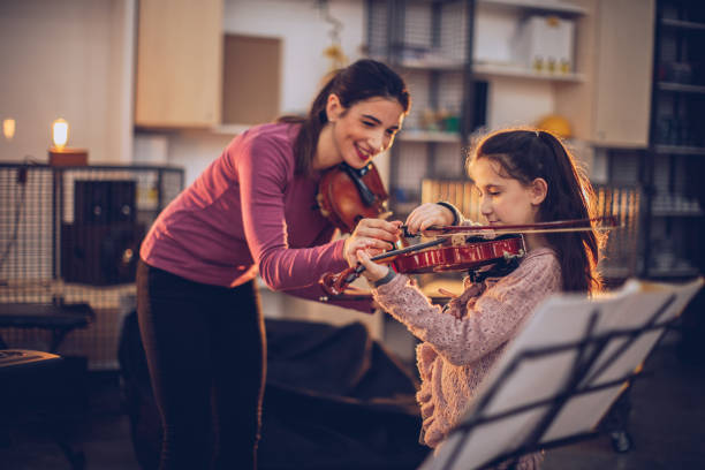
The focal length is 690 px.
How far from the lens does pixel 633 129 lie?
4414 mm

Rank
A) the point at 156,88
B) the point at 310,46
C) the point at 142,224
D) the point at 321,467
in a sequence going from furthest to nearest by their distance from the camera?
1. the point at 310,46
2. the point at 156,88
3. the point at 142,224
4. the point at 321,467

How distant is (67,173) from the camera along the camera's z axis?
324 cm

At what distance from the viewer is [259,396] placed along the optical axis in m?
1.61

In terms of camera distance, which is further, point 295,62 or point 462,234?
point 295,62

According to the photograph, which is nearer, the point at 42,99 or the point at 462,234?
the point at 462,234

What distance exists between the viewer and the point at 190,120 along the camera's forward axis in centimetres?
366

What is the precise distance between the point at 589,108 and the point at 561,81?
350mm

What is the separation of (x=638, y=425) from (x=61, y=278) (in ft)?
8.00

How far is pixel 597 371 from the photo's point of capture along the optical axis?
0.98 metres

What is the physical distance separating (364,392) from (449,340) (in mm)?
1570

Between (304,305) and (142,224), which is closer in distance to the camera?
(142,224)

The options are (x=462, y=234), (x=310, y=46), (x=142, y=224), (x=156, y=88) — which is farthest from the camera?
(x=310, y=46)

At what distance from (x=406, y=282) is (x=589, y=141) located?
359cm

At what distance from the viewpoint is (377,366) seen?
9.18ft

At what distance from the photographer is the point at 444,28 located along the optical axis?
174 inches

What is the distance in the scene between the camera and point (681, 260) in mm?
4695

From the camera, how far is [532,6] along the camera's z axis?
4410mm

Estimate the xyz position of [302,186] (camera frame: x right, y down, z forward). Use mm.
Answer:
(-113, -110, 1550)

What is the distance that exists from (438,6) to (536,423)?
12.4 feet

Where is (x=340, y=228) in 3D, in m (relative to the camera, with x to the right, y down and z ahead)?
(-0.03, -0.02, 1.66)

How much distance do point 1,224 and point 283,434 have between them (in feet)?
4.55

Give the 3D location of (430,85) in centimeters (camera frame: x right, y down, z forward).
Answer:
(50, -96, 445)
